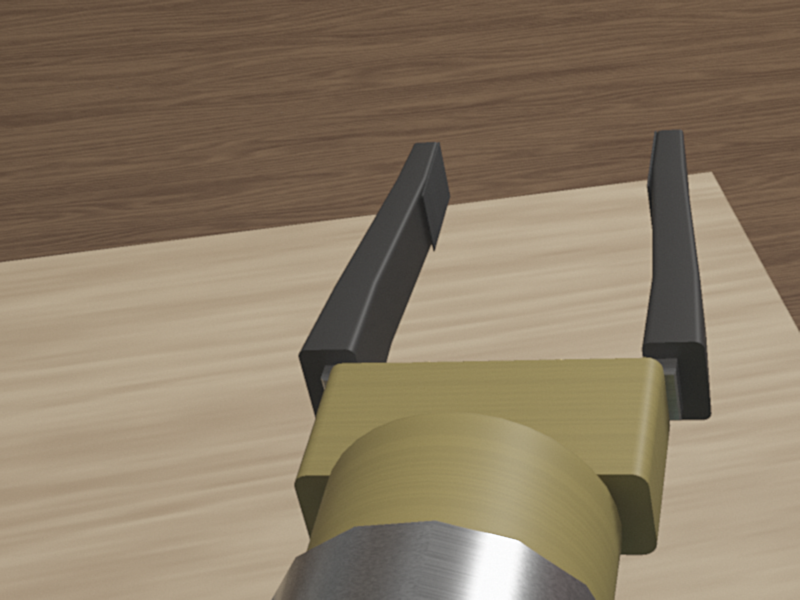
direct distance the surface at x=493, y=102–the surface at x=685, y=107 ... 0.249m.
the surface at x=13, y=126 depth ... 2.154m.
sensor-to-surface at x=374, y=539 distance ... 0.389m.
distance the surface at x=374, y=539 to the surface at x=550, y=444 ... 0.052m.
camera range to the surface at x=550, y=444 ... 0.419m.
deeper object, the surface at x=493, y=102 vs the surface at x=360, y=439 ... The surface at x=493, y=102.
